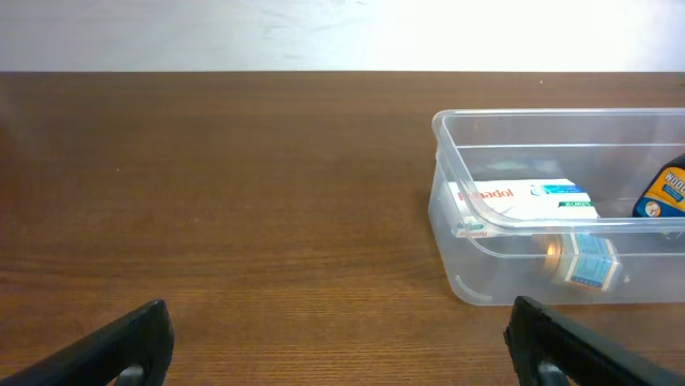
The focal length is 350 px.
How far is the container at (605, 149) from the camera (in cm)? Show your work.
Actual size ≈ 15.7 cm
Edges: (556, 109), (558, 302)
Size in pixels = √((558 − 556)² + (302 − 109)²) = 193 px
Depth = focal length × actual size ÷ size in pixels = 350 × 15.7 ÷ 193 = 28.5 cm
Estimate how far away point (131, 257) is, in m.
0.29
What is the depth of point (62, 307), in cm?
25.2
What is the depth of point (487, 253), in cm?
22.1
